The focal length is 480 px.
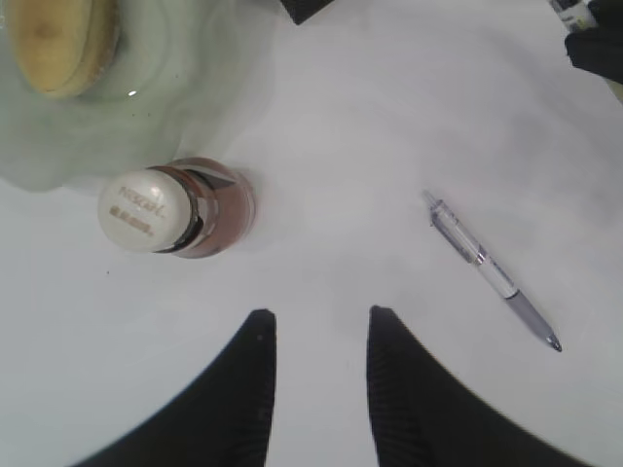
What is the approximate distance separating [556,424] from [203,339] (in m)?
0.264

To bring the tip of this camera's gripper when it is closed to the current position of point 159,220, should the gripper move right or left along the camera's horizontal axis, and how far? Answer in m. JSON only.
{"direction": "left", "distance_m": 0.059}

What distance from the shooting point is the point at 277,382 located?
34.9 cm

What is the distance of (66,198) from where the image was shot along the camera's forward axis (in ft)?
1.122

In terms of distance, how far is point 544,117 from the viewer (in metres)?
0.345

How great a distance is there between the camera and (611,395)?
35.3 cm

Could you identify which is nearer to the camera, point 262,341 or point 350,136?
point 262,341

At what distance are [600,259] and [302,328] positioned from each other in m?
0.221

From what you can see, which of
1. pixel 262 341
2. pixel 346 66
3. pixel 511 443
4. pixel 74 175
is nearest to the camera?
pixel 511 443

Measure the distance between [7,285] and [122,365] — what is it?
0.325ft

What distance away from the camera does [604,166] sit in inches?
13.64

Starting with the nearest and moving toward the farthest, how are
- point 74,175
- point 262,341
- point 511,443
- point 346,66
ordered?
1. point 511,443
2. point 262,341
3. point 74,175
4. point 346,66

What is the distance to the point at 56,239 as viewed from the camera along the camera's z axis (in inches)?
13.51

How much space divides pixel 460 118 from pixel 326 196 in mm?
111

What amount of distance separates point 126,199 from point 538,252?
0.290m

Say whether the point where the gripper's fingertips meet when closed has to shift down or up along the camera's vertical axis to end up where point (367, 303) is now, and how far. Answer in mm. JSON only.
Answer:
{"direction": "down", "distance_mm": 30}

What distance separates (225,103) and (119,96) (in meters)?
0.073

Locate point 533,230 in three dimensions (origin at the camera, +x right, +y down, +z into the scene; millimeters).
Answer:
(160, 9, 347)

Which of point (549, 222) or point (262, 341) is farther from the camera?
point (549, 222)

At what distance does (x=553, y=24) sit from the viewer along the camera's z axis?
343 millimetres

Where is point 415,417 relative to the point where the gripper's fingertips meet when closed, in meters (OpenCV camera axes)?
(0.014, -0.001, -0.047)

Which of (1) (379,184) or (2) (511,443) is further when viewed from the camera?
(1) (379,184)

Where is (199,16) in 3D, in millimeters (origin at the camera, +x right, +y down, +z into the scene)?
(-76, -137, 326)

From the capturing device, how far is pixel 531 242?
13.68 inches

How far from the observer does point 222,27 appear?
0.993 feet

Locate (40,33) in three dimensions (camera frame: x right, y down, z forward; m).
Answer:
(-0.153, -0.104, 0.273)

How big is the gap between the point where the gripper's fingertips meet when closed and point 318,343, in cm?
23.5
